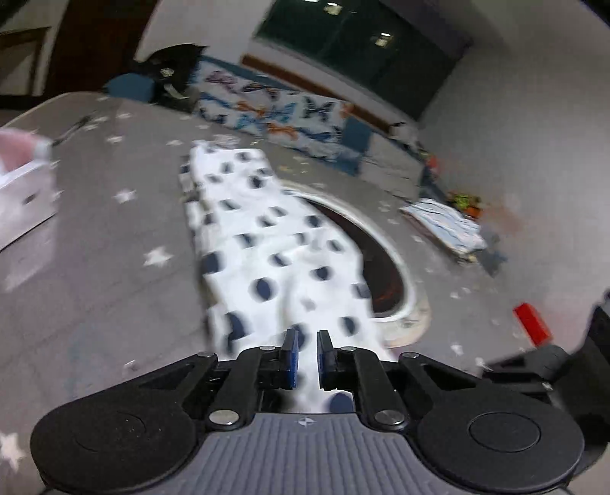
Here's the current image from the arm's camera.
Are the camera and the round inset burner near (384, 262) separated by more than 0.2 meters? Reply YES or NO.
YES
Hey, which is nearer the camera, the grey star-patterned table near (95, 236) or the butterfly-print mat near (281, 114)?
grey star-patterned table
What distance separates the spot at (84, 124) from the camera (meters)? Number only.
0.303
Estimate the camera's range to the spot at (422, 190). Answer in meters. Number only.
2.345
